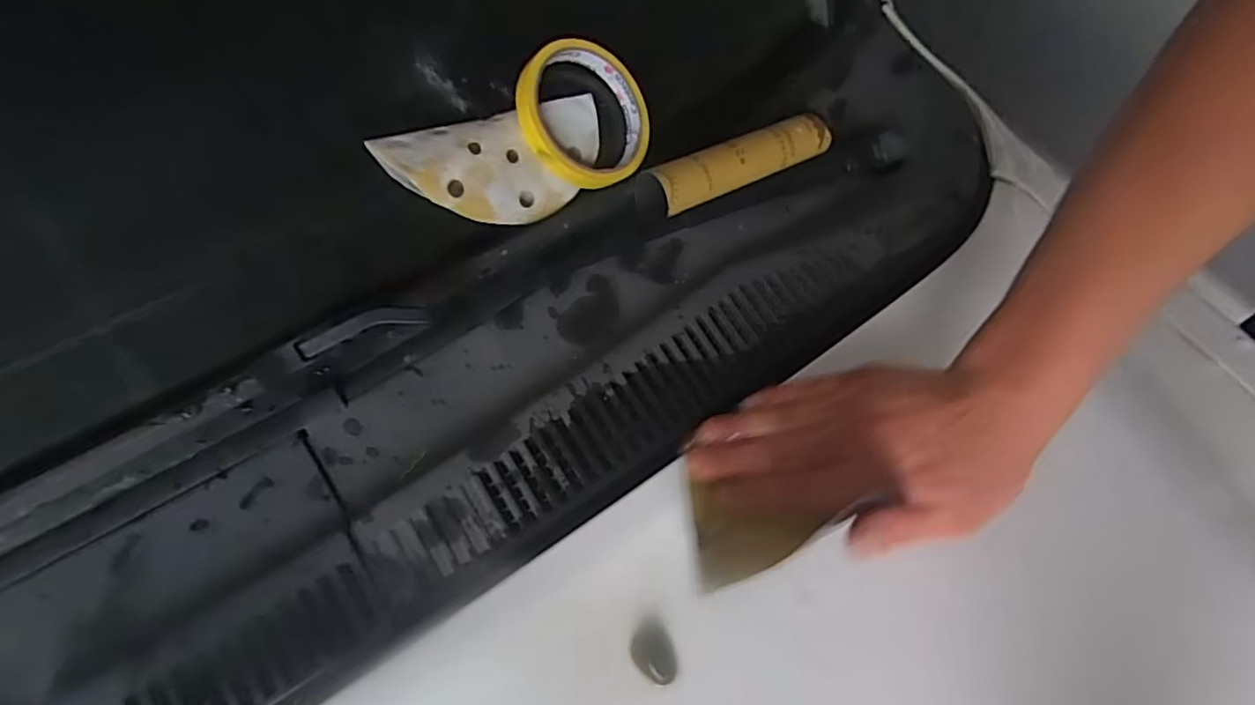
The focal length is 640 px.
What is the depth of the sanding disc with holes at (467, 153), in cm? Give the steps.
Endpoints: (368, 151), (595, 101)
True size ~ 14.1 cm
Size in pixels = sqrt((595 - 368)**2 + (151 - 101)**2) = 232 px
Depth = focal length * true size / size in pixels = 640 * 14.1 / 232 = 38.9 cm
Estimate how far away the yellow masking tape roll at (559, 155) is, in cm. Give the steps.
Endpoints: (582, 38), (582, 188)
True size ~ 9.5 cm
Size in pixels = 188 - 38 = 150 px
Depth = focal length * true size / size in pixels = 640 * 9.5 / 150 = 40.5 cm
